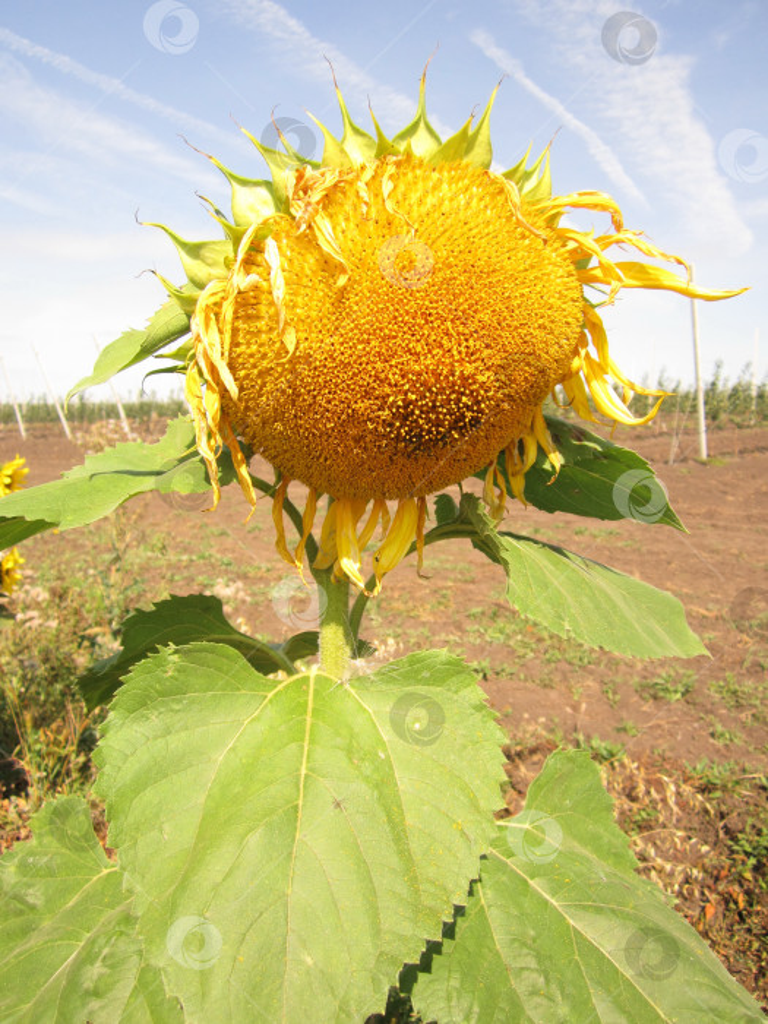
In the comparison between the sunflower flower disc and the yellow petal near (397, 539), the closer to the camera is the sunflower flower disc.
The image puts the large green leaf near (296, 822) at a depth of 457 millimeters.
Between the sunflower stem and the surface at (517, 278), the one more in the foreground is the surface at (517, 278).
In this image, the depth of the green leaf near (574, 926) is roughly 542 millimeters.
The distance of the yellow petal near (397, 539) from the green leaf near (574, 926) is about 225 millimeters.
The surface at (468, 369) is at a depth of 457 millimeters.
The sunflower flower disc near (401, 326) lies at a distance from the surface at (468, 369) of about 35 millimeters.
